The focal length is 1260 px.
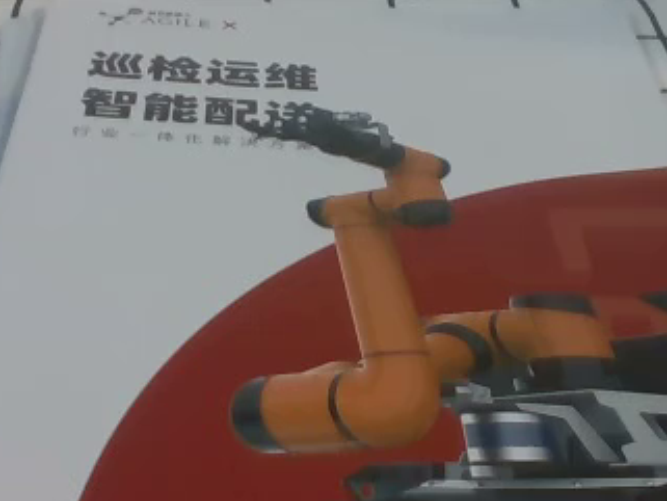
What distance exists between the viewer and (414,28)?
0.480 metres

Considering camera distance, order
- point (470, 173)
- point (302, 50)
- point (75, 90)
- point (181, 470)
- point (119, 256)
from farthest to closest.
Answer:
point (302, 50) > point (75, 90) > point (470, 173) > point (119, 256) > point (181, 470)

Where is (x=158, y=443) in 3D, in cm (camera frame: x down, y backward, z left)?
(4.6, -29.5, 4.2)

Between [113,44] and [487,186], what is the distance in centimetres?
15.0

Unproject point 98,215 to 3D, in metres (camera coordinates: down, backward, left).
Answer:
(-0.011, -0.369, 0.069)

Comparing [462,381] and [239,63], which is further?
[239,63]

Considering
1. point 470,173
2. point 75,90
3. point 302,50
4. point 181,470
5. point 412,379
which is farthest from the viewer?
point 302,50

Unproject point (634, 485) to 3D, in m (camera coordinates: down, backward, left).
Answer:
(0.054, -0.293, -0.069)

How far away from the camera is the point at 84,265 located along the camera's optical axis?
350mm

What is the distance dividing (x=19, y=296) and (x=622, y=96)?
0.723 ft

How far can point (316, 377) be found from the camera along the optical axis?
0.316 m

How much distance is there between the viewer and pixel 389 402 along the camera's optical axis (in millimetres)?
311

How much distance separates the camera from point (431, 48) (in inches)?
18.37

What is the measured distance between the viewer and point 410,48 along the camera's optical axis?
467 millimetres

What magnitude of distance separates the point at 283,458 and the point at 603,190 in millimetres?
152

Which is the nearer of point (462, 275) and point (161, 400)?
point (161, 400)

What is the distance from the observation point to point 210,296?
341 millimetres

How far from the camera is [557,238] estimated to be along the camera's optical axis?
0.372 meters

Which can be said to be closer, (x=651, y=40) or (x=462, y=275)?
(x=462, y=275)

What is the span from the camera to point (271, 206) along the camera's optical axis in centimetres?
37.8

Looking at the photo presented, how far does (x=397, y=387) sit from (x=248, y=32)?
0.199m

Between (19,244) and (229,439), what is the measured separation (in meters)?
0.099

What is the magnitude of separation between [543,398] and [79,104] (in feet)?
0.628
